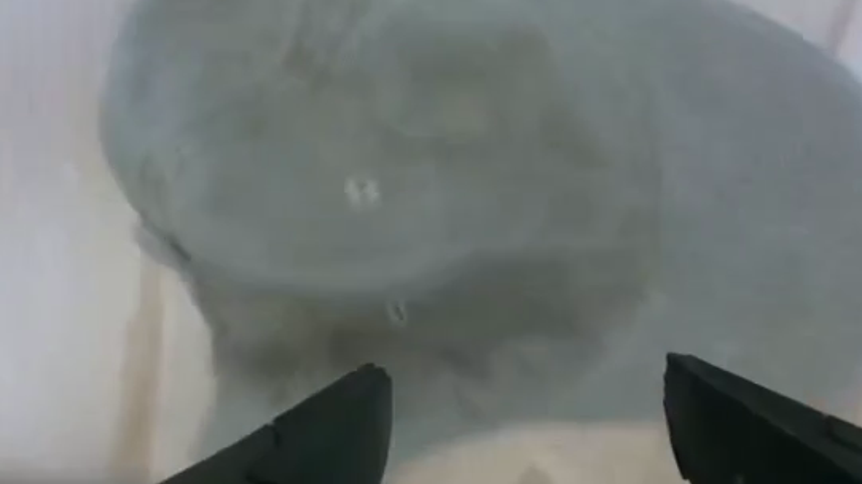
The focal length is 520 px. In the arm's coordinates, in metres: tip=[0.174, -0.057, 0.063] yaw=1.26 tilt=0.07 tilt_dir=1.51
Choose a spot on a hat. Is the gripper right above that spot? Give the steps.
Hat: pixel (504, 228)
Where the gripper would land: (491, 269)
Error right in the picture ≈ 0.004 m
Error up in the picture ≈ 0.014 m
Picture right, in the arm's axes = (cos(yaw), sin(yaw)) = (cos(1.26), sin(1.26)) = (0.306, 0.952)
Picture up, in the arm's axes = (-sin(yaw), cos(yaw)) = (-0.952, 0.306)
Move = error right × picture right + error up × picture up = 0.004 × (0.306, 0.952) + 0.014 × (-0.952, 0.306) = (-0.012, 0.008) m
Goal = tip + move = (0.174, -0.057) + (-0.012, 0.008) = (0.162, -0.049) m
Length of the move = √((-0.012)² + 0.008²) = 0.014 m
Lined up (within 0.02 m)? 0.014 < 0.02, so yes
